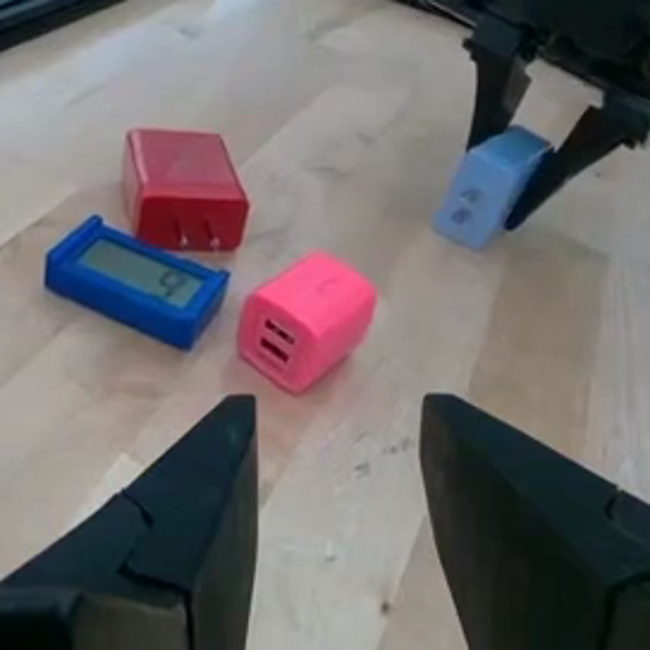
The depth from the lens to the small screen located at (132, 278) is 29.5 centimeters.
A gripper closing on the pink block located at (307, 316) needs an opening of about 5.0 centimeters.
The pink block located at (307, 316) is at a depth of 26.8 centimeters.
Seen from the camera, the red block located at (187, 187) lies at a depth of 32.2 centimeters.
